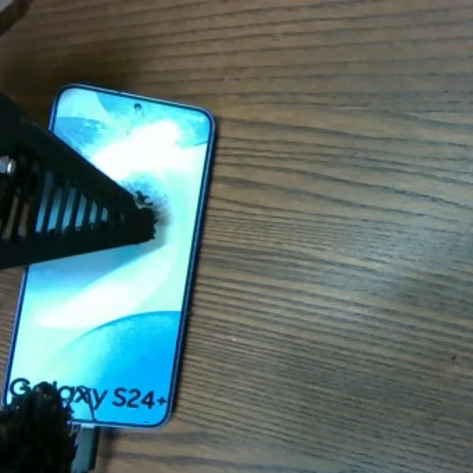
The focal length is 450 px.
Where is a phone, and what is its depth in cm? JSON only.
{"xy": [104, 298], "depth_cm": 21.8}
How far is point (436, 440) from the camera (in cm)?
19.5
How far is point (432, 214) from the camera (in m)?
0.204
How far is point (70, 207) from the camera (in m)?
0.179
